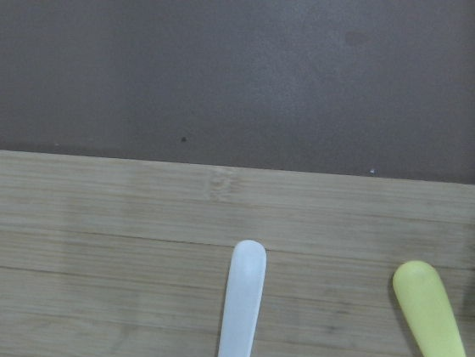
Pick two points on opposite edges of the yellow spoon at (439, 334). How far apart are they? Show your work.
Actual size ~ 2.1 cm
Opposite edges: (416, 343), (458, 328)
Apparent size = sqrt((458 - 416)**2 + (343 - 328)**2) = 45 px
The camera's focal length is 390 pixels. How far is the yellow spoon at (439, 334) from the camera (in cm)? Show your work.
Distance = focal length * actual size / apparent size = 390 * 2.1 / 45 = 18.2 cm
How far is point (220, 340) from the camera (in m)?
0.190
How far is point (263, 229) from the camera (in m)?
0.203
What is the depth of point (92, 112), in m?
0.231
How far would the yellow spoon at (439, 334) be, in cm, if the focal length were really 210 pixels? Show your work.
Distance = focal length * actual size / apparent size = 210 * 2.1 / 45 = 9.8 cm
